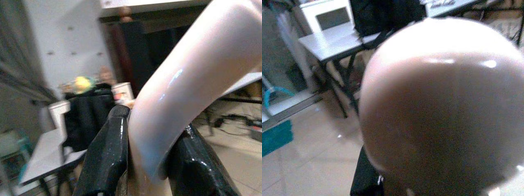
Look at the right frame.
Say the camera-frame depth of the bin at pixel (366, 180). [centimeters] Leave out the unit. 6.5
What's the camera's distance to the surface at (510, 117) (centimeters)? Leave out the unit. 4.7
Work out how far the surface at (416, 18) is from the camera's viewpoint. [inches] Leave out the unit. 23.3
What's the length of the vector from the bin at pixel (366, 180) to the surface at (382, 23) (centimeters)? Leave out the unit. 63.6
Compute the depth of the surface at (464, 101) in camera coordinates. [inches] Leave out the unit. 1.8
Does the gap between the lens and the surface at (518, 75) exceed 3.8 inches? No
